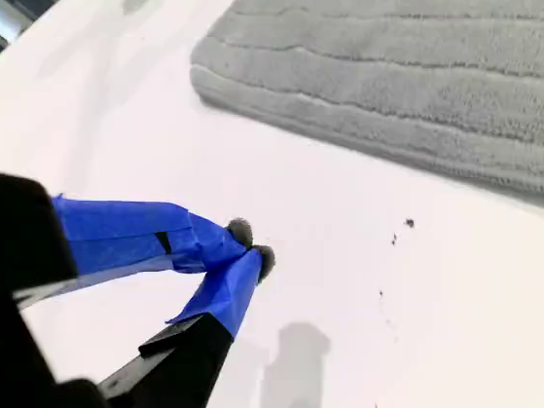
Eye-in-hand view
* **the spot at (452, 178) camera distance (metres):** 0.157
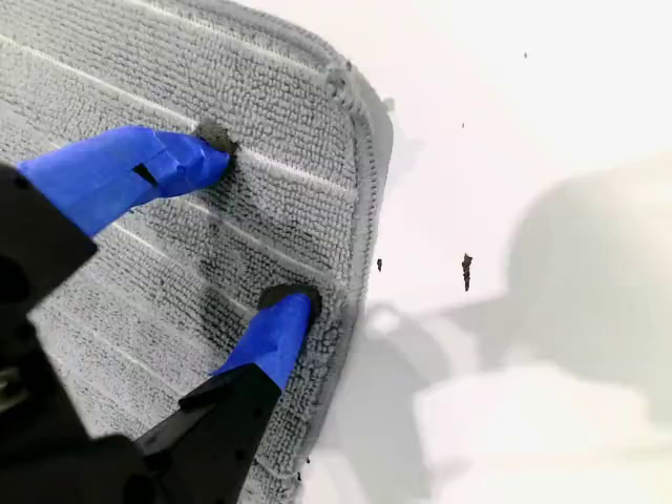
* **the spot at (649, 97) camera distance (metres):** 0.089
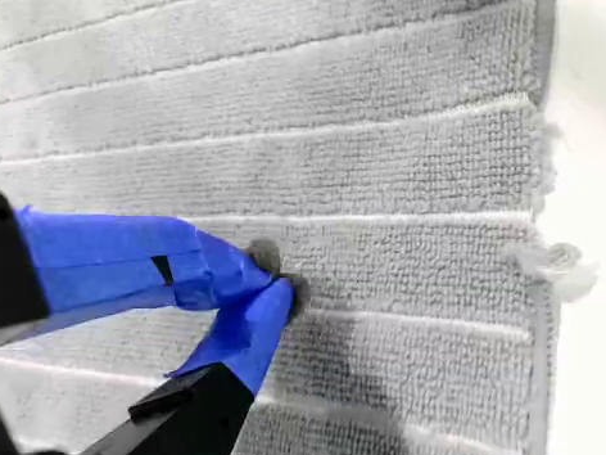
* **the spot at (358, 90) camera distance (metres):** 0.156
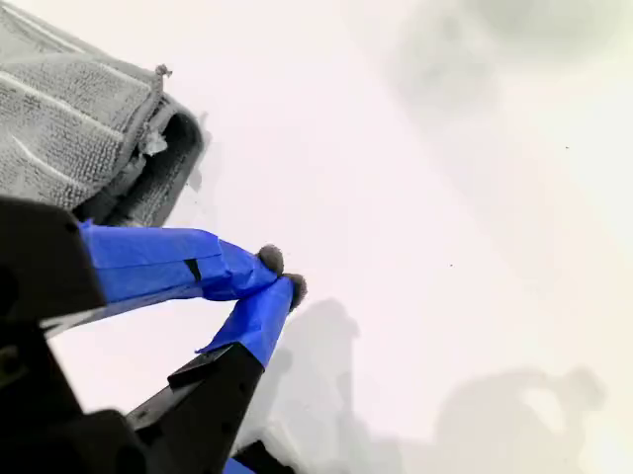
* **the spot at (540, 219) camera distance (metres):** 0.166
